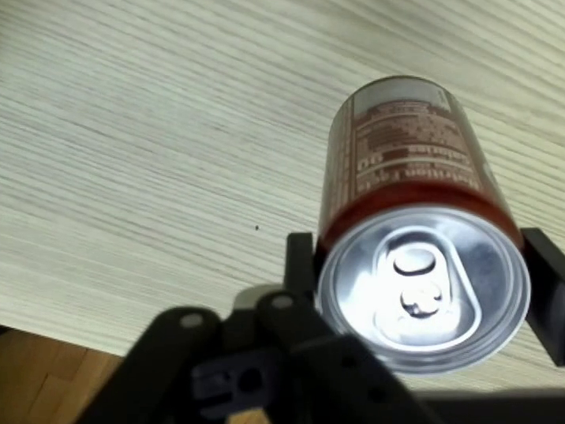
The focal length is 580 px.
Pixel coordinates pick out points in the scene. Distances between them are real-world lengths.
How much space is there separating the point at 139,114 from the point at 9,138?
7.0 centimetres

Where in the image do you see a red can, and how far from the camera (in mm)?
[409, 151], 153 mm

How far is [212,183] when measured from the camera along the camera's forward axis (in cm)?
31.9

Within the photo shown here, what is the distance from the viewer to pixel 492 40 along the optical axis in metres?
0.27

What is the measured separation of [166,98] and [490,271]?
20.0cm

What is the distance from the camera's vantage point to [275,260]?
35.0 cm

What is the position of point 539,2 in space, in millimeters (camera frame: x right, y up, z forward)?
(120, 98, 262)

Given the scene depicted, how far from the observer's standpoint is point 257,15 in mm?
267

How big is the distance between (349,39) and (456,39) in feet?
0.17

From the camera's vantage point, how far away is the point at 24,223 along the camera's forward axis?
334mm

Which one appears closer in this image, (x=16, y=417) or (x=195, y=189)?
(x=195, y=189)

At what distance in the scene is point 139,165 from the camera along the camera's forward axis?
313 millimetres

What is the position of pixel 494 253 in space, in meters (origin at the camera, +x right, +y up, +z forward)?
(0.051, -0.010, 0.136)

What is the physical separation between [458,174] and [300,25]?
15.2 centimetres

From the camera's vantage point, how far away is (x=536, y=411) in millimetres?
89

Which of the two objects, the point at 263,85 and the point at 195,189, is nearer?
the point at 263,85

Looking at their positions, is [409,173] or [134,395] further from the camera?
[409,173]

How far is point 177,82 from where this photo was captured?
0.937 ft
